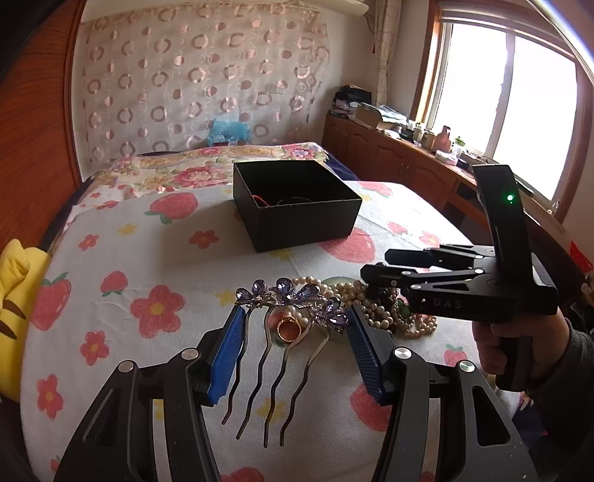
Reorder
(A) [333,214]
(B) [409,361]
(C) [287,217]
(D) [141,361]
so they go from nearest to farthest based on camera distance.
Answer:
1. (B) [409,361]
2. (D) [141,361]
3. (C) [287,217]
4. (A) [333,214]

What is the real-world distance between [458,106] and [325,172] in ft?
6.386

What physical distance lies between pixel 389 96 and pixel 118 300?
2.401m

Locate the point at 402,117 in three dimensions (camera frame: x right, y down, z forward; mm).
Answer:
(872, -1106, 1489)

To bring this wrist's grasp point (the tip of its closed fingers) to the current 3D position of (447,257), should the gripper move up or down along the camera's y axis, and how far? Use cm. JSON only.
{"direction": "up", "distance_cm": 3.0}

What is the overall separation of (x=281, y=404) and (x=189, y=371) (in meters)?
0.100

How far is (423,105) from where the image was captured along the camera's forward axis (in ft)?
4.796

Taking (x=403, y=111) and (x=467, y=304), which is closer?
(x=467, y=304)

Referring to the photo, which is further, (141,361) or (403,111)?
(403,111)

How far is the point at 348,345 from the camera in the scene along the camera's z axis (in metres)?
0.176

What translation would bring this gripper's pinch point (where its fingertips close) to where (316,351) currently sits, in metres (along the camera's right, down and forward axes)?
(0.016, 0.041, 0.032)

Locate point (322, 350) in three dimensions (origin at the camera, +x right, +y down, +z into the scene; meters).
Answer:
(0.021, 0.078, 0.170)

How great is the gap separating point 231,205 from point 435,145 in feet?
5.423

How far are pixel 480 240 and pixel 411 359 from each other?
1592 mm

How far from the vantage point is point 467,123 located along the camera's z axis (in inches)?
48.42

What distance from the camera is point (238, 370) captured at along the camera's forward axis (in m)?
0.146

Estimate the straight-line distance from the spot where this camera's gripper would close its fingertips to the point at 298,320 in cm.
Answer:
5.5

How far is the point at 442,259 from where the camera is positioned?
0.647ft

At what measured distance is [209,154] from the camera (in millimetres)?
1178

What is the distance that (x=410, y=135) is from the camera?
5.066ft

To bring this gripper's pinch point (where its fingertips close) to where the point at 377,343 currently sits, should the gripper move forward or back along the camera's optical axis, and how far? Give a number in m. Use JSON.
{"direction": "back", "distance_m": 0.052}

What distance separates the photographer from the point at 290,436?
115 mm

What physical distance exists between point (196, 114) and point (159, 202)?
1800mm

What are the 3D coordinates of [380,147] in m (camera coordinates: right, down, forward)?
(0.638, -0.796, 1.524)

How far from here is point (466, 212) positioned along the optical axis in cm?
102.4

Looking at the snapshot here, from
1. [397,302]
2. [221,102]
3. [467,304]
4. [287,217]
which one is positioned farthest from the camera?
[221,102]

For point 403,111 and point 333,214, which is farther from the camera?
point 403,111
